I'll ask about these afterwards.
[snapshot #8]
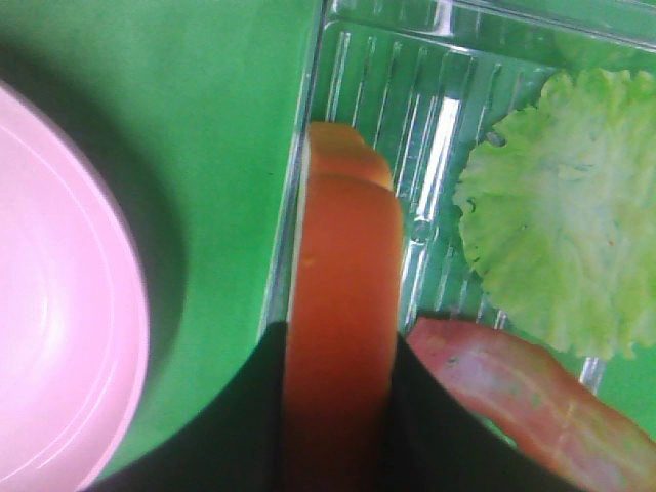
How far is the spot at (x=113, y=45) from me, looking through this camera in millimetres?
The spot at (x=113, y=45) sits about 192 millimetres away.
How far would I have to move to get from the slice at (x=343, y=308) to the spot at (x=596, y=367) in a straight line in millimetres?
Around 226 millimetres, point to point.
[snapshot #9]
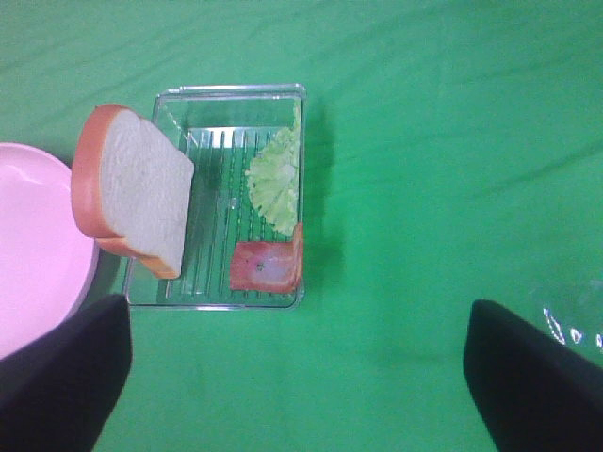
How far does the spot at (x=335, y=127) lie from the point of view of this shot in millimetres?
About 445 millimetres.
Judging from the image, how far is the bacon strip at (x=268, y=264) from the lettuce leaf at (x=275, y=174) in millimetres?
About 86 millimetres.
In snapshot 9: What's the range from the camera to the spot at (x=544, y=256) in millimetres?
About 383 millimetres.
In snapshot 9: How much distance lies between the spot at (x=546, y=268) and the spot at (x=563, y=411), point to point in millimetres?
They're about 332 millimetres apart.
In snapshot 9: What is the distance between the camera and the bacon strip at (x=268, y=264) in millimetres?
That's 392 millimetres.
